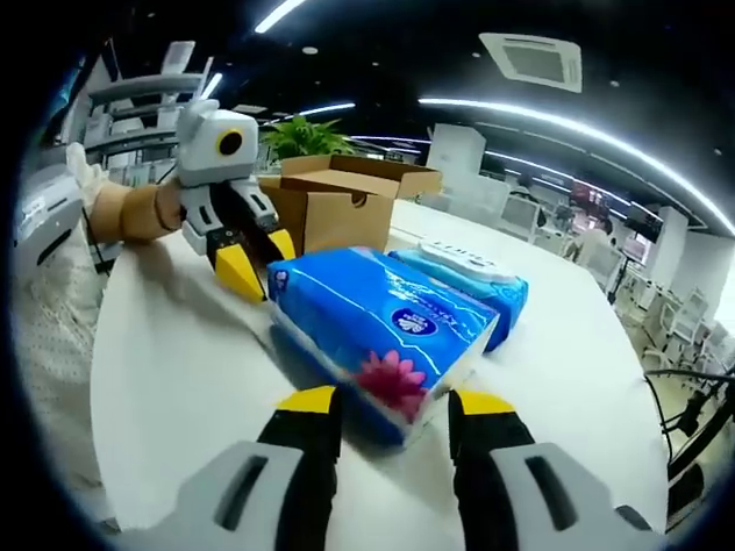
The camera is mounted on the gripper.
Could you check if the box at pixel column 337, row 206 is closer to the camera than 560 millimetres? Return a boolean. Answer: True
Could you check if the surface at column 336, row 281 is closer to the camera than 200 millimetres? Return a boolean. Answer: True
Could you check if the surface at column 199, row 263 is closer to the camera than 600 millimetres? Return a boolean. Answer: True
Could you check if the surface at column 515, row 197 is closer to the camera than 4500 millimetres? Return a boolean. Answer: True
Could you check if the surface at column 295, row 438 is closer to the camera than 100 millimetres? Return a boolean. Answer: True
